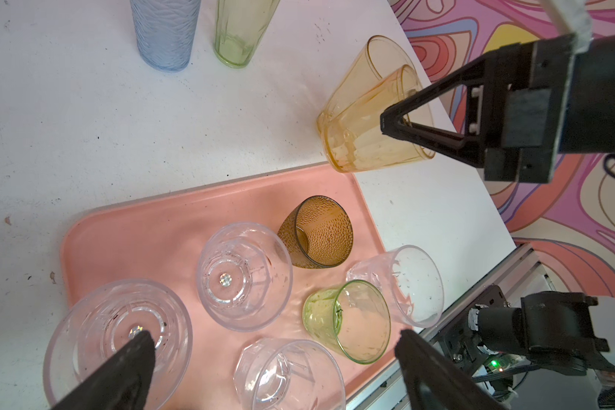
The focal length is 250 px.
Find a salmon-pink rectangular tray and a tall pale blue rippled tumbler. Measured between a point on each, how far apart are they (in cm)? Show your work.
Salmon-pink rectangular tray: at (145, 239), depth: about 26.8 cm
Tall pale blue rippled tumbler: at (165, 5), depth: about 25.8 cm
Offset across the image: about 22.8 cm
Depth offset = 26.8 - 25.8 = 1.0 cm
Distance = sqrt(offset across the image^2 + depth offset^2) = sqrt(22.8^2 + 1.0^2) = 22.8 cm
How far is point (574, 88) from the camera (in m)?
0.128
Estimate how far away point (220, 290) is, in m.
0.279
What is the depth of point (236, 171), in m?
0.340
